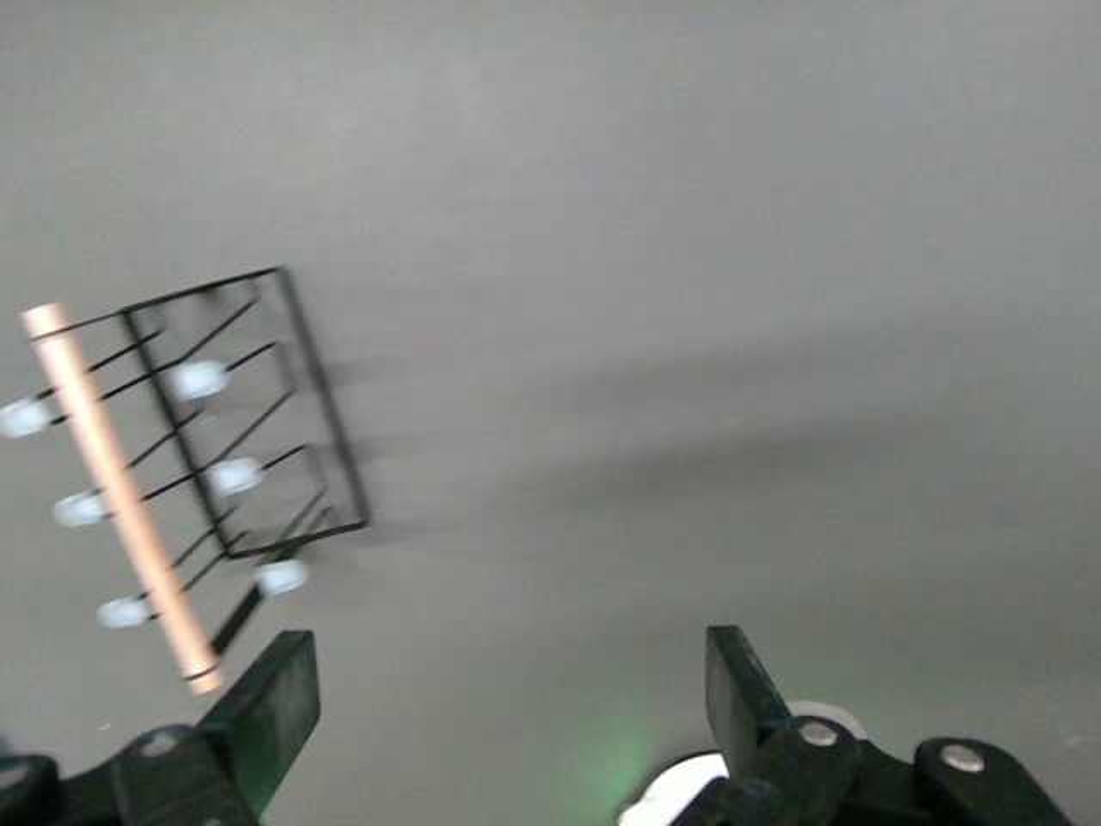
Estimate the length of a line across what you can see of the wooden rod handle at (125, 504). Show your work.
Actual size ≈ 24.9 cm
Edge pixels: (39, 307), (207, 690)
Size in the image = √((207 - 39)² + (690 - 307)²) = 418 px
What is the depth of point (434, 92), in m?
0.482
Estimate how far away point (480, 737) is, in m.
0.642
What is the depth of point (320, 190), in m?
0.500
